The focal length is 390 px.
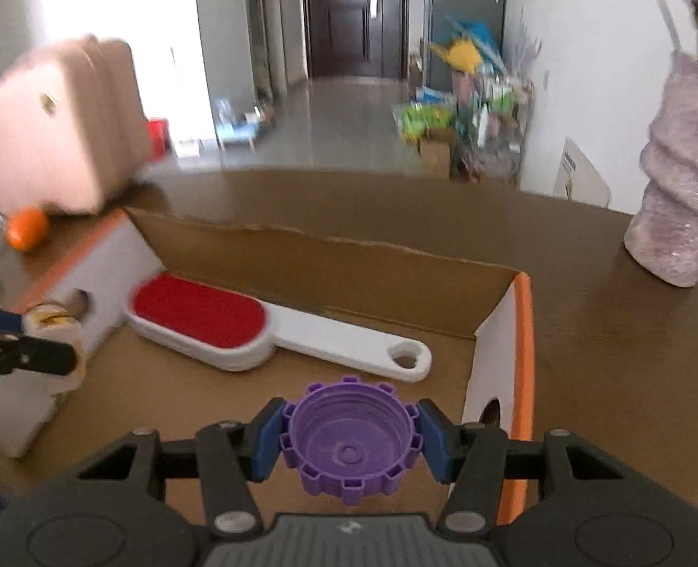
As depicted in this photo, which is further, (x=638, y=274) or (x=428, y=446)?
(x=638, y=274)

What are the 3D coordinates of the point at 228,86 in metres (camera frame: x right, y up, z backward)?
(-0.927, 1.542, -2.668)

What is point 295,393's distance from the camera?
0.243 m

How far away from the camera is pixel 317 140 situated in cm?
272.4

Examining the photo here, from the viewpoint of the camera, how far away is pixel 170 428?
0.728ft

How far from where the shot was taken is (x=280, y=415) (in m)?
0.118

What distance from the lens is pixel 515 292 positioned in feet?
0.724

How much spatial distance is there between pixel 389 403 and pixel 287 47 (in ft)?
14.224

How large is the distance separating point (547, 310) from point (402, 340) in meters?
0.144

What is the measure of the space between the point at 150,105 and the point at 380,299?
2978 mm

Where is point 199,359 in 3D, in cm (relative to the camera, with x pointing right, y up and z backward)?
(-10.4, -5.2, -25.5)

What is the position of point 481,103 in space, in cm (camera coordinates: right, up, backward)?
(64.7, 90.2, -171.0)

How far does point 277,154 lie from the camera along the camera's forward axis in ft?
8.411

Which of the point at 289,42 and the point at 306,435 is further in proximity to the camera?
the point at 289,42

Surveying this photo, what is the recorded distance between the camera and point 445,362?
0.258 meters

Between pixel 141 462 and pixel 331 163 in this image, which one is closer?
pixel 141 462

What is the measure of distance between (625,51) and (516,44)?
4.518 ft

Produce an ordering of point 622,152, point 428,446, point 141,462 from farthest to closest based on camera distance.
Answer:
point 622,152 → point 428,446 → point 141,462

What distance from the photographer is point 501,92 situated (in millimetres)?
1518

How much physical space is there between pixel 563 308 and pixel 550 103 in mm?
1445

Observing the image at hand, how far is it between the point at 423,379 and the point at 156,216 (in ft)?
0.814

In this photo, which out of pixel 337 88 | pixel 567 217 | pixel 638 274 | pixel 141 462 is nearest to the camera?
pixel 141 462

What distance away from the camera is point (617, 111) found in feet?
2.613
